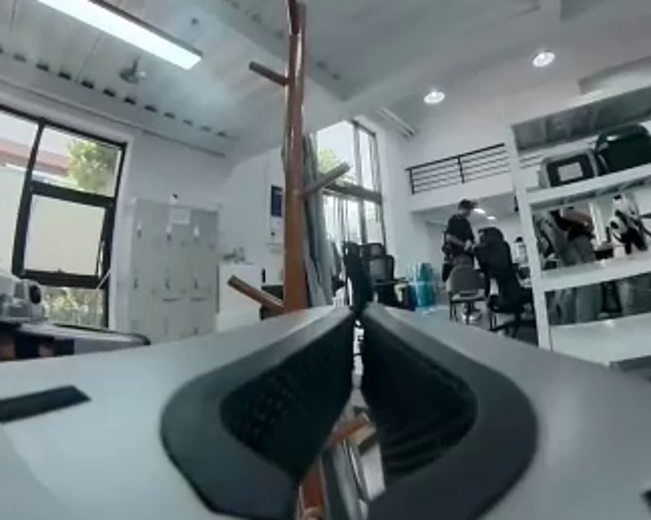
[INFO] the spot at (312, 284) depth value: 0.51m.
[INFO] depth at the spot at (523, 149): 1.65m.
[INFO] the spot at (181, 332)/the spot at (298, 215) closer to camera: The spot at (298, 215).
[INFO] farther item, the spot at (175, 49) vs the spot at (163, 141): The spot at (163, 141).
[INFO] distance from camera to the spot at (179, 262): 2.93m.
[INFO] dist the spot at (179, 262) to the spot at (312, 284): 2.79m.
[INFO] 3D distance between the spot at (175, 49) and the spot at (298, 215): 1.81m.
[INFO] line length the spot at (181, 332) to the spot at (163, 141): 2.09m.
